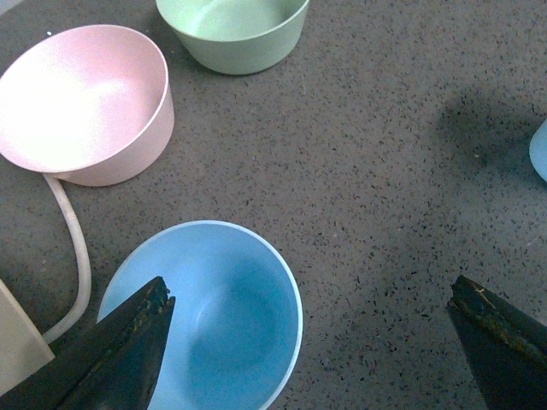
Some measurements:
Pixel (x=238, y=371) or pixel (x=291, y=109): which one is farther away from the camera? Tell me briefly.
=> Comparing pixel (x=291, y=109) and pixel (x=238, y=371), the more distant object is pixel (x=291, y=109).
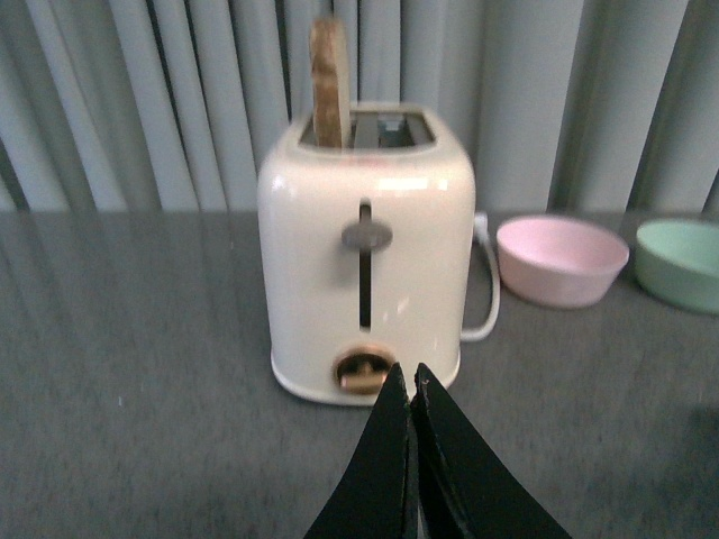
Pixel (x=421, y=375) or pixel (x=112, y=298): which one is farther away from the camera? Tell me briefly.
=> Comparing pixel (x=112, y=298) and pixel (x=421, y=375), the more distant object is pixel (x=112, y=298).
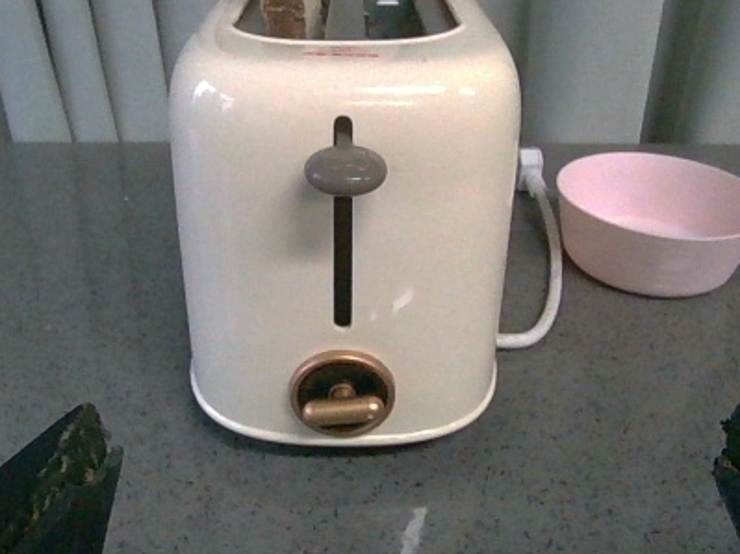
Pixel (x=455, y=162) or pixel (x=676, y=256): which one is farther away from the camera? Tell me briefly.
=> Comparing pixel (x=676, y=256) and pixel (x=455, y=162), the more distant object is pixel (x=676, y=256).
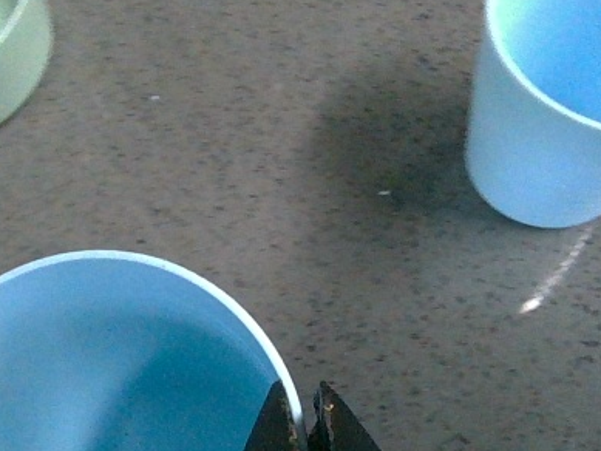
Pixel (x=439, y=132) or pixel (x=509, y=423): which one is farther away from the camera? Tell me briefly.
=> Comparing pixel (x=509, y=423) and pixel (x=439, y=132), the more distant object is pixel (x=439, y=132).
